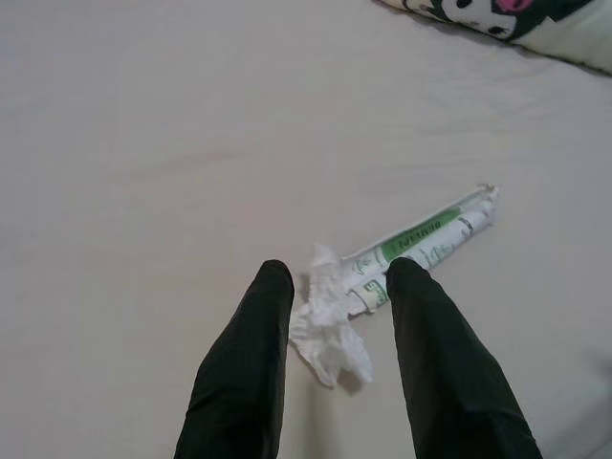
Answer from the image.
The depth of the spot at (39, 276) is 248 millimeters.
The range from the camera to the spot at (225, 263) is 258 millimeters.
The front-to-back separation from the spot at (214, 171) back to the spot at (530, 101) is 86 millimeters.
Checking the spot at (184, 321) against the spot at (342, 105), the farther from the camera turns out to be the spot at (342, 105).
